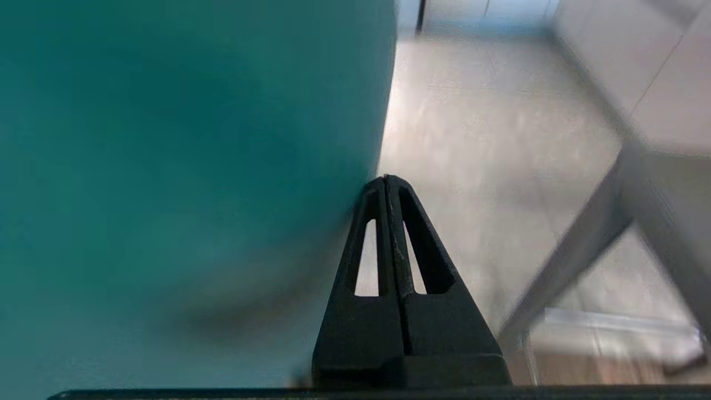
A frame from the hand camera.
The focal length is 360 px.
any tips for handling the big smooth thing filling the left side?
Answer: approach slowly, don't jab it with the tips
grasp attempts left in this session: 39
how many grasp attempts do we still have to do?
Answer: 39 attempts
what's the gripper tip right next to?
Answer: the big blurry rounded object
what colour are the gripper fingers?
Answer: The gripper fingers are black.
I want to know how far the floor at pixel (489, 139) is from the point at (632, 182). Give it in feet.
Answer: 3.4 feet
